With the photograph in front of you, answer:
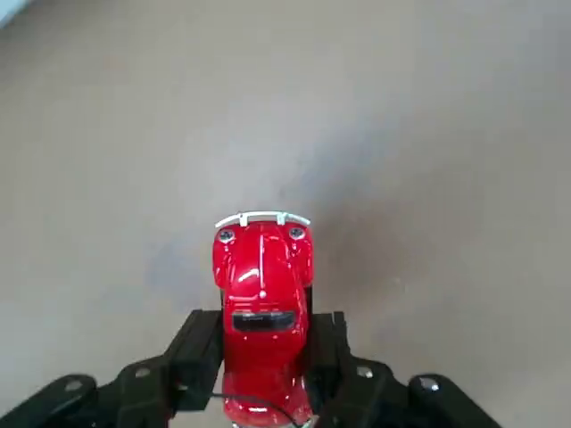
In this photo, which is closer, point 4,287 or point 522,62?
point 522,62

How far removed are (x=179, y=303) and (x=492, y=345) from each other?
35.2 cm

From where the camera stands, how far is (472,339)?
14.97 inches

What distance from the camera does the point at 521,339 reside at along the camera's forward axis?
1.241 ft

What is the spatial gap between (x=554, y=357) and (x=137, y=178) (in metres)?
0.499

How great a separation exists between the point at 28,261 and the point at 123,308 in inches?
4.74

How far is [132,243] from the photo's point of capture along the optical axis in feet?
1.252

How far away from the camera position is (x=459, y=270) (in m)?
0.374

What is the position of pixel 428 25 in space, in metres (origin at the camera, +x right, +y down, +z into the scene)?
(0.144, -0.197, 0.350)

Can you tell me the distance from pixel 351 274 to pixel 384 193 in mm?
95

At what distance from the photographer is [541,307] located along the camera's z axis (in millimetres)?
374

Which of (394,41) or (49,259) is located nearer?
(394,41)

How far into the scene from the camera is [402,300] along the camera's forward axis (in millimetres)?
379

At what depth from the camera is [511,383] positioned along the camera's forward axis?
0.383 meters

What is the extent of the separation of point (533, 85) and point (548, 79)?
0.051 feet

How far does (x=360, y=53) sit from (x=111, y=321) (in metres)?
0.402

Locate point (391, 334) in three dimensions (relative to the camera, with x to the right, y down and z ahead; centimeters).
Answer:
(11.5, 13.1, 38.3)

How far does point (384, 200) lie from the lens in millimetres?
369

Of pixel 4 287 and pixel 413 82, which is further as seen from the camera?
pixel 4 287

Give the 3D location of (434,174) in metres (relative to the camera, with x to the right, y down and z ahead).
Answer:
(0.155, -0.046, 0.365)

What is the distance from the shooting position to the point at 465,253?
0.372 metres
